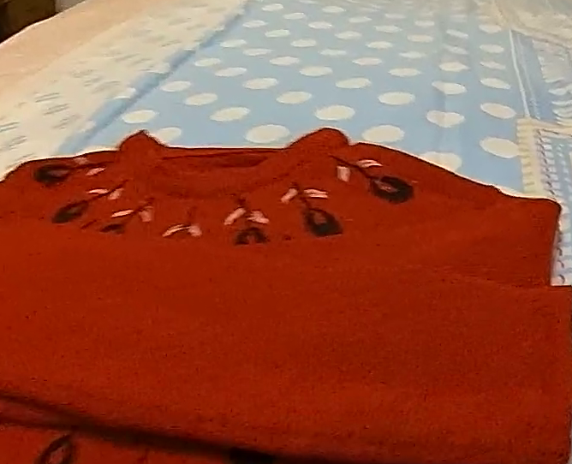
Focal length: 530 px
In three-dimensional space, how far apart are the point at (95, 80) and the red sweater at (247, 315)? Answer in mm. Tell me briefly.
Around 456 mm.
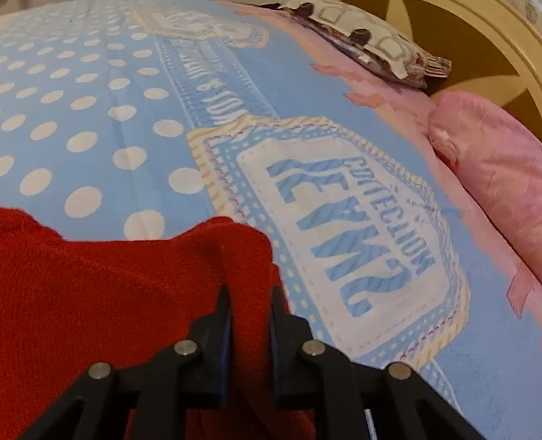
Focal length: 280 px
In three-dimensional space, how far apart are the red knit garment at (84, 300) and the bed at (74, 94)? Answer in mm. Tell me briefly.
Around 270 mm.
